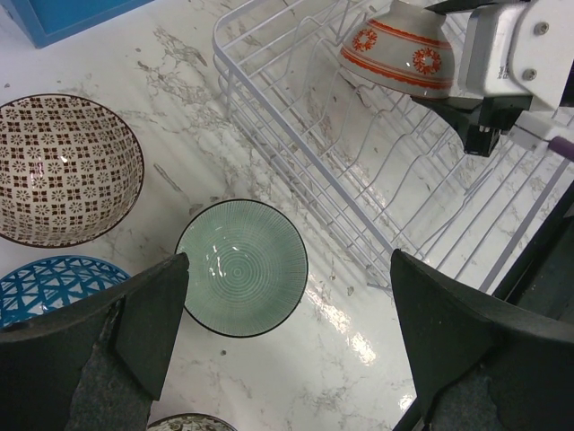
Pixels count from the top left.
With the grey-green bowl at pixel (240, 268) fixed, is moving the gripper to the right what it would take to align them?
nope
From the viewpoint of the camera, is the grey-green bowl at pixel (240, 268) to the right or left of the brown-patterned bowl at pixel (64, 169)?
right
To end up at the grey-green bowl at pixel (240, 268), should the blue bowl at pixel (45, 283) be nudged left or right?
right
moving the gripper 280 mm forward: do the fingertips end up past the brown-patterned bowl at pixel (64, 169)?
yep
